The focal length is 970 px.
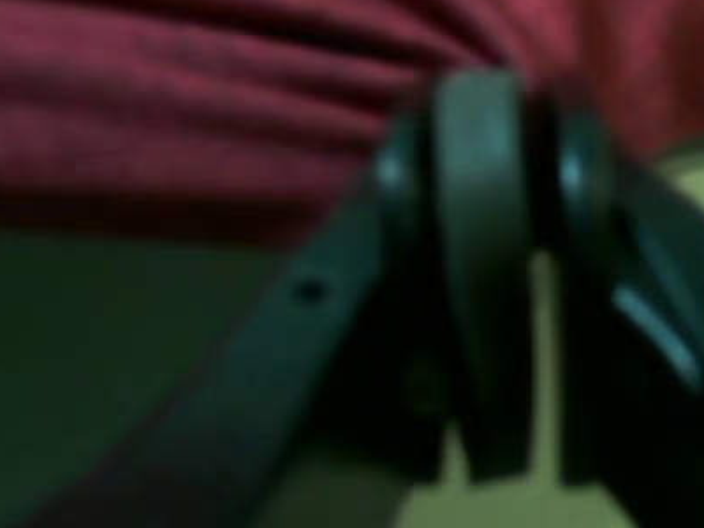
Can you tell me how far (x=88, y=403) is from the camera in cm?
17.5

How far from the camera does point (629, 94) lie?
0.167 meters

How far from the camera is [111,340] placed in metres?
0.177

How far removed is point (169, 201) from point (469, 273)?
94 millimetres

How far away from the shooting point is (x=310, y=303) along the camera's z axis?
8.5cm

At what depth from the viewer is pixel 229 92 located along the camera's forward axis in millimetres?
172

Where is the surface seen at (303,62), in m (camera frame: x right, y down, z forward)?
(-0.008, -0.035, 0.171)

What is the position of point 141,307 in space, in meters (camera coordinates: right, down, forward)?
(-0.035, 0.007, 0.177)

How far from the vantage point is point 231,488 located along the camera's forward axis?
0.214 ft

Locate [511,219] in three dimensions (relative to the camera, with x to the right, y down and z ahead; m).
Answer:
(0.015, -0.004, 0.091)

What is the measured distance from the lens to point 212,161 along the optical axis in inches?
6.83

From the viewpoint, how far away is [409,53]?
170 millimetres

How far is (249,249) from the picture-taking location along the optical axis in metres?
0.177
